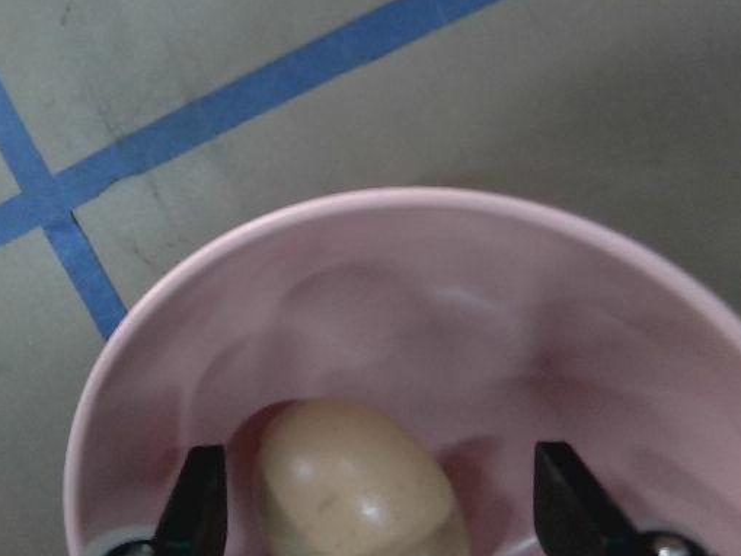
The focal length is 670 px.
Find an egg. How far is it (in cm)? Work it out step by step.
Location: (357, 502)
Edges: (255, 489), (452, 489)
Apparent span = 452 − 255 = 197 px
Real span ≈ 4.3 cm
Distance from the camera = focal length × real span / apparent span = 670 × 4.3 / 197 = 14.6 cm
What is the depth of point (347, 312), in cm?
15.7
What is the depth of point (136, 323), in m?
0.121
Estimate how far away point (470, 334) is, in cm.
15.5
